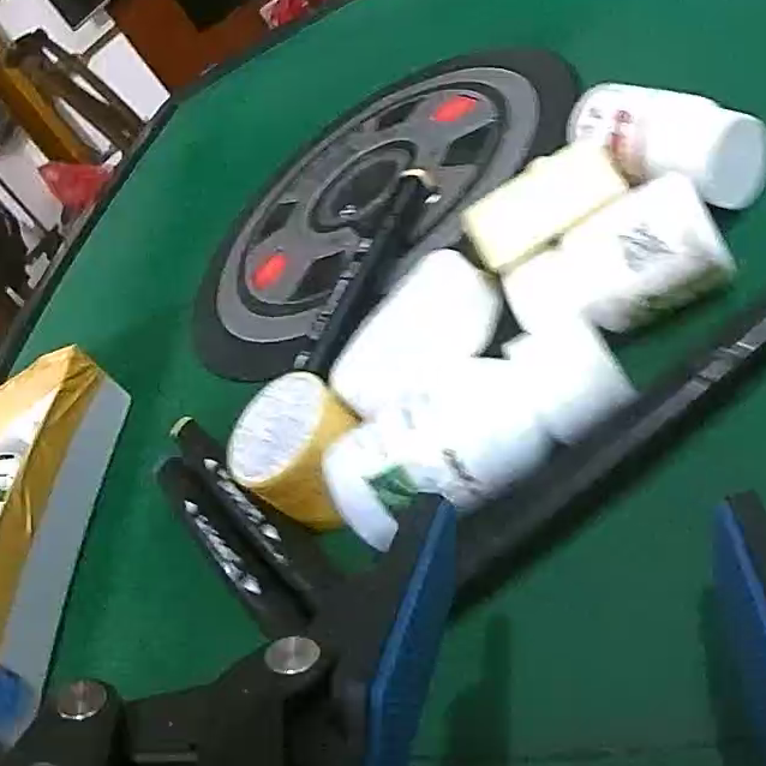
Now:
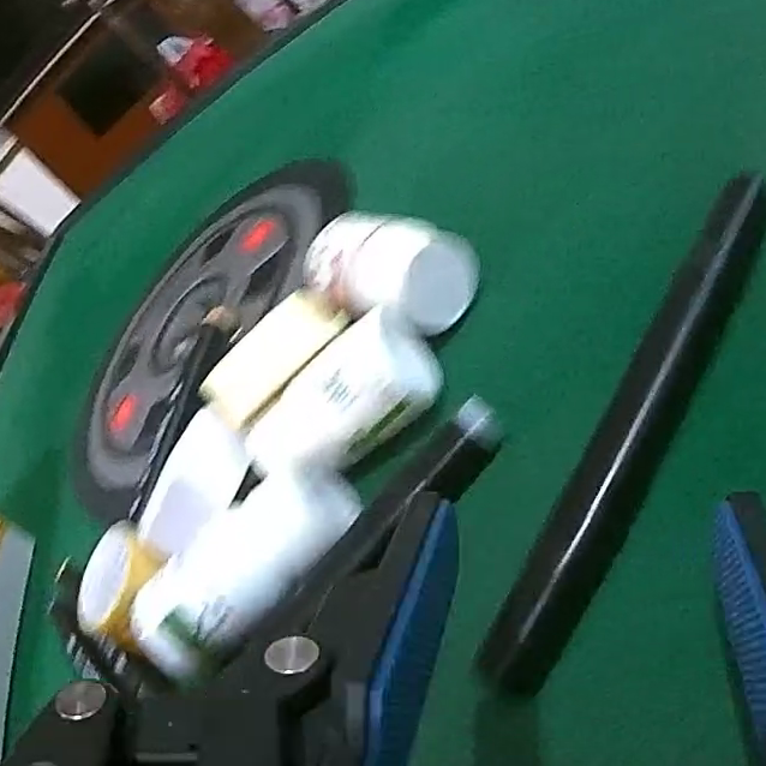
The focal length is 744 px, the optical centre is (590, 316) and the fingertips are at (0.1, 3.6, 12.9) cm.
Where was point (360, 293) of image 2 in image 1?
[649, 157]
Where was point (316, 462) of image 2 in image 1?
[597, 319]
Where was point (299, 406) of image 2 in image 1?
[582, 256]
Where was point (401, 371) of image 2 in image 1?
[710, 236]
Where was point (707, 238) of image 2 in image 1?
out of view
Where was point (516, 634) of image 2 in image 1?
out of view
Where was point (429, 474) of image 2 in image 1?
[748, 343]
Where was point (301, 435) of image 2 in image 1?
[585, 286]
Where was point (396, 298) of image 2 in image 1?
[699, 165]
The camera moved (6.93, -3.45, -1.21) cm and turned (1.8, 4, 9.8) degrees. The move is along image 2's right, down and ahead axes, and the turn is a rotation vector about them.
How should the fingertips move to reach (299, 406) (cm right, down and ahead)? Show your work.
In image 1: (582, 256)
Lens distortion: too large to triangulate
Depth by eye ≈ 20.9 cm
Right of the camera ≈ -8.7 cm
Down from the camera ≈ 2.7 cm
Offset = (right, down, depth) − fingertips = (-8.7, 2.7, 20.9) − (0.1, 3.6, 12.9) = (-8.8, -0.9, 8.0) cm
Between the fingers? no
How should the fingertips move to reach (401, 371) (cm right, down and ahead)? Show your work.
In image 1: (710, 236)
Lens distortion: small
Without the rotation = (710, 236) rotated by (-1.8, -4, -9.8) degrees = (644, 245)
Shift in x = 644 − 401 = 243 px
Pixels from centre = 644 − 590 = 54 px
Depth = (focal length × move right − pixels from centre × move ahead) / shift = (744 × 6.93 − 54 × (-1.21)) / 243 = (5155.92 − (-65.34)) / 243 = 5221.26 / 243 = 21.5 cm
Right of the camera = (x − centre x) × depth / focal length = (401 − 590) × 21.5 / 744 = -5.5 cm
Down from the camera = (y − centre y) × depth / focal length = (371 − 316) × 21.5 / 744 = 1.6 cm
Offset = (right, down, depth) − fingertips = (-5.5, 1.6, 21.5) − (0.1, 3.6, 12.9) = (-5.6, -2.0, 8.6) cm
Between the fingers? no
